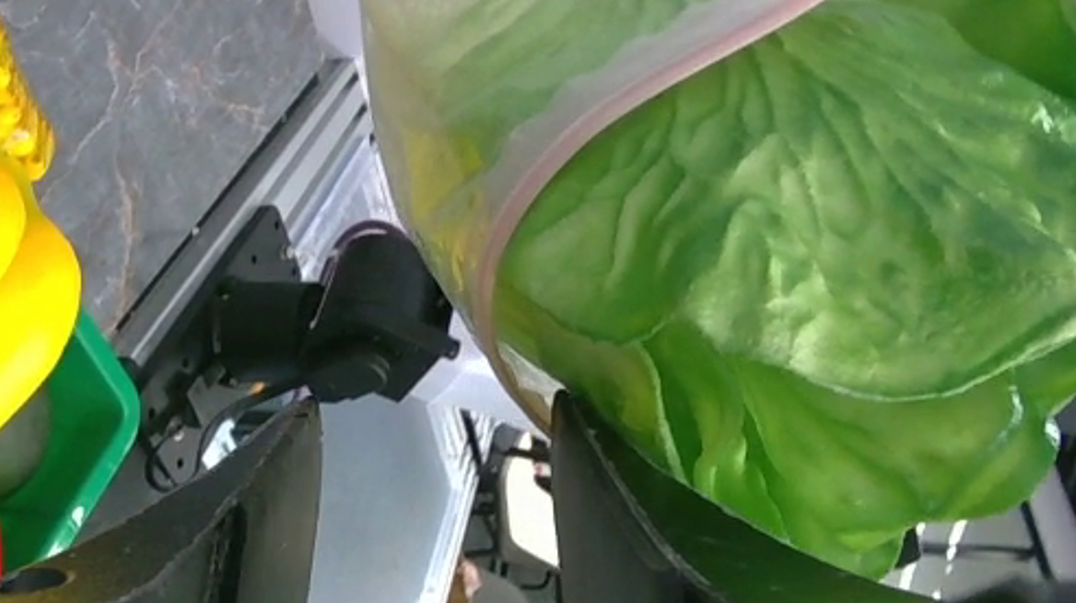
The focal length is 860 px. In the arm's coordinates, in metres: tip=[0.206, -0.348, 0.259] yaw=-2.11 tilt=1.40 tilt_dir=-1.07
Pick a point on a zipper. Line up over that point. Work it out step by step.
Zipper: pixel (716, 46)
Spot straight below the gripper: (433, 418)
Error right in the picture ≈ -0.016 m (measured in the arm's xy plane; from this camera angle, the point appears right of the landing spot)
Error up in the picture ≈ 0.054 m
Picture right, in the arm's axes = (cos(yaw), sin(yaw)) = (cos(-2.11), sin(-2.11)) = (-0.513, -0.858)
Picture up, in the arm's axes = (-sin(yaw), cos(yaw)) = (0.858, -0.513)
Move = error right × picture right + error up × picture up = -0.016 × (-0.513, -0.858) + 0.054 × (0.858, -0.513) = (0.055, -0.014) m
Target = tip + move = (0.206, -0.348) + (0.055, -0.014) = (0.261, -0.362) m
Distance to move = √(0.055² + (-0.014)²) = 0.057 m
Already lined up (within 0.02 m)? 0.057 ≥ 0.02, so no
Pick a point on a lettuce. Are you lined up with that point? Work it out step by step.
Lettuce: pixel (784, 243)
Spot straight below the gripper: (433, 418)
Error right in the picture ≈ -0.007 m (measured in the arm's xy plane; from this camera angle, the point appears right of the landing spot)
Error up in the picture ≈ 0.025 m
Picture right, in the arm's axes = (cos(yaw), sin(yaw)) = (cos(-2.11), sin(-2.11)) = (-0.513, -0.858)
Picture up, in the arm's axes = (-sin(yaw), cos(yaw)) = (0.858, -0.513)
Move = error right × picture right + error up × picture up = -0.007 × (-0.513, -0.858) + 0.025 × (0.858, -0.513) = (0.025, -0.007) m
Target = tip + move = (0.206, -0.348) + (0.025, -0.007) = (0.231, -0.355) m
Distance to move = √(0.025² + (-0.007)²) = 0.026 m
Lined up (within 0.02 m)? 0.026 ≥ 0.02, so no
